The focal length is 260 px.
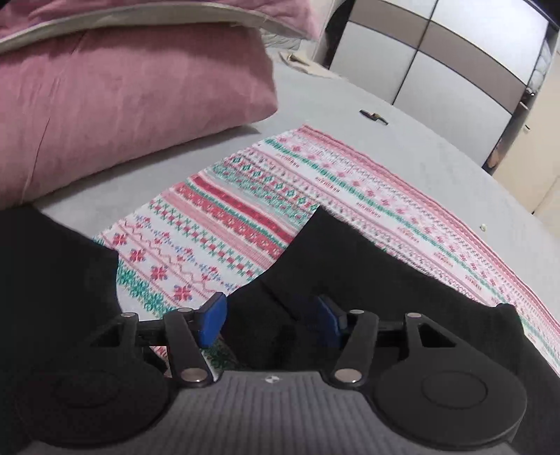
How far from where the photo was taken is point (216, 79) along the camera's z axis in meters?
0.28

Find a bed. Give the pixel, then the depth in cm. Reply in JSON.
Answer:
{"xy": [437, 154], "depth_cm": 77.3}

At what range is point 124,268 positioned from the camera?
0.629ft

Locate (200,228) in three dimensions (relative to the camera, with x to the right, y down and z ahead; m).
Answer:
(-0.076, -0.005, 0.249)

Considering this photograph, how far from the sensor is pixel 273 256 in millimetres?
252

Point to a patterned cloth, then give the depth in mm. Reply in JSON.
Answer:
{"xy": [244, 217], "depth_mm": 278}

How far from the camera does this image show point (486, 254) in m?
0.39

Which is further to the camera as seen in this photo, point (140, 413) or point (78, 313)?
point (78, 313)

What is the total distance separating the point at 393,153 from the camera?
0.58 meters

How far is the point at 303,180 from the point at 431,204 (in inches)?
11.36

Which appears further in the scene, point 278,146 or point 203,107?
point 278,146

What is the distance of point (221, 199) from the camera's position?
287 mm

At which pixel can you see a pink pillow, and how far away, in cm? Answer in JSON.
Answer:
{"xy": [122, 98], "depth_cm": 20.0}

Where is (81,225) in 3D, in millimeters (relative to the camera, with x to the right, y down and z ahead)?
(-197, -7, 204)

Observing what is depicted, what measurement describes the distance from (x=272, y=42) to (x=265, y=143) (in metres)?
1.12

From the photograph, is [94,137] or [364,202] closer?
[94,137]

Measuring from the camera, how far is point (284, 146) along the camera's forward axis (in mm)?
415

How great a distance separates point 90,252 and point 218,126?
9.68 inches

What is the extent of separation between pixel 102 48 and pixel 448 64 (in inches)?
84.26

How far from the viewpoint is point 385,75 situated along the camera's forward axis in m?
1.64
